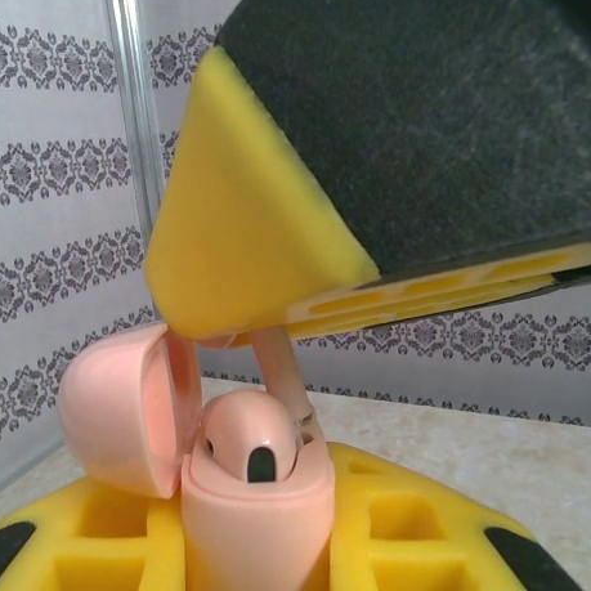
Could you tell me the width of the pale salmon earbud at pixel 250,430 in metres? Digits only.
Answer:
0.013
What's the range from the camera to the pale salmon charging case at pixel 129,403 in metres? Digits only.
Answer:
0.063
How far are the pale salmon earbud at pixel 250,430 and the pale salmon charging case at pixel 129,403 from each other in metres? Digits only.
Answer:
0.015
